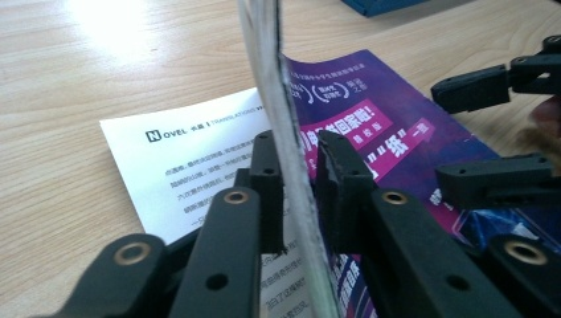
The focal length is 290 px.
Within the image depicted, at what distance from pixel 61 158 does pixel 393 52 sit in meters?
0.236

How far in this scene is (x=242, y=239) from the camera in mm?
61

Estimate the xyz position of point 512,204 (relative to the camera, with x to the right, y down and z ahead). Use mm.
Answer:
(95, 19, 117)

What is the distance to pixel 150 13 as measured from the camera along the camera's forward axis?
21.4cm

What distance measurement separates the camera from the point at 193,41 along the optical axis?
20.3cm

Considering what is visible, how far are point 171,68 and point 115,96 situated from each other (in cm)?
3.8

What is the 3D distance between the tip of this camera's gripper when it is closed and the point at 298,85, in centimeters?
8.0

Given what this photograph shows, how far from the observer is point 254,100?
17.6 centimetres

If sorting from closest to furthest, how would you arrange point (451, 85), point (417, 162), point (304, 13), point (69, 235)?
point (69, 235)
point (417, 162)
point (451, 85)
point (304, 13)

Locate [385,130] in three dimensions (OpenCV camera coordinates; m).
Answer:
(0.061, -0.017, 0.165)

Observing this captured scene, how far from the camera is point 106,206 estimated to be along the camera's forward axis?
12.5 cm

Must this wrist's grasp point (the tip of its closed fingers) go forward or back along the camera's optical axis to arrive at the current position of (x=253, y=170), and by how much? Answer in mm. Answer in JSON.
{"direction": "back", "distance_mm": 24}

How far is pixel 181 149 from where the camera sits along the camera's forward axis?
14.8cm

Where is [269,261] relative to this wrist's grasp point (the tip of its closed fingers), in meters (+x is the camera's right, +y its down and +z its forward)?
(-0.009, 0.047, 0.012)

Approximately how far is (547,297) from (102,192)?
5.82 inches

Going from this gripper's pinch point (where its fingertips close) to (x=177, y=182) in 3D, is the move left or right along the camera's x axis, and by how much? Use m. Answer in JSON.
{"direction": "left", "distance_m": 0.053}

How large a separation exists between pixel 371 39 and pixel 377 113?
10.1 cm

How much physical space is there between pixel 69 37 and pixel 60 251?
14.6 cm

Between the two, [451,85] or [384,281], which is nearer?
[384,281]

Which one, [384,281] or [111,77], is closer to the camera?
[384,281]

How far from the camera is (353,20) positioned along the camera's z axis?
25.5 centimetres

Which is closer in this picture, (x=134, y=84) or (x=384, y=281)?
(x=384, y=281)

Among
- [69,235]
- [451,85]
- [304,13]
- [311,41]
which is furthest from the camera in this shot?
[304,13]

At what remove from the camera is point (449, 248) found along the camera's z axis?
5.7 cm

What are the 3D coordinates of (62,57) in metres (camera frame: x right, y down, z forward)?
(-0.133, -0.062, 0.174)

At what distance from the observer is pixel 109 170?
135 millimetres

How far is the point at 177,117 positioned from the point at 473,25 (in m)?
0.301
